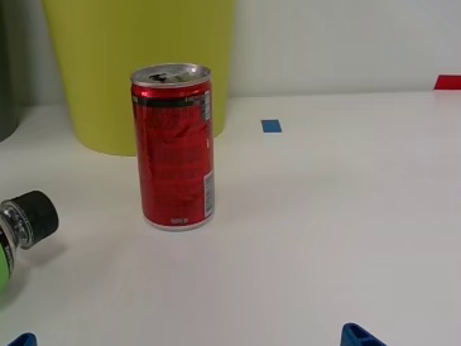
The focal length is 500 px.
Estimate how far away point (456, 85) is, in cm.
61.2
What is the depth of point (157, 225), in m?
0.348
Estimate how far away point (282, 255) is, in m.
0.318
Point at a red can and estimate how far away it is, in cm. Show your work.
Location: (173, 144)
Opposite edges: (170, 64), (175, 229)
Apparent size = √((175 − 170)² + (229 − 64)²) = 165 px
Actual size ≈ 11.1 cm
Distance from the camera = focal length × actual size / apparent size = 500 × 11.1 / 165 = 33.6 cm
